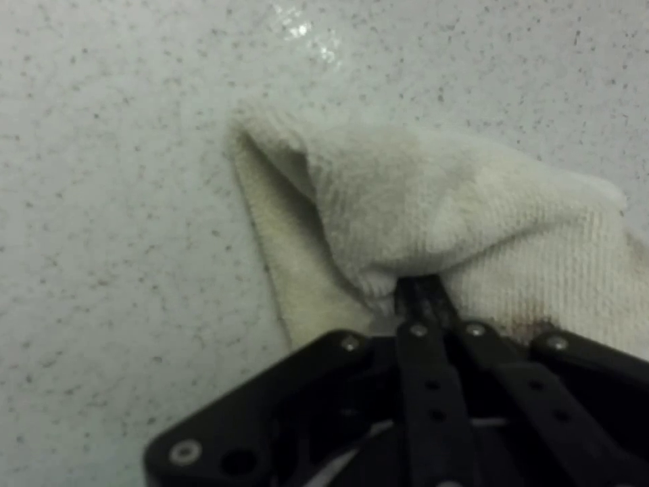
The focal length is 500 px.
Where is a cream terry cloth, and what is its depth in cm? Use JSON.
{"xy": [386, 201], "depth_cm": 14.3}
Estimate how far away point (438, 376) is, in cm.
10.0
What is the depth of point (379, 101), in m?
0.164
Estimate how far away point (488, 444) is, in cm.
9.0
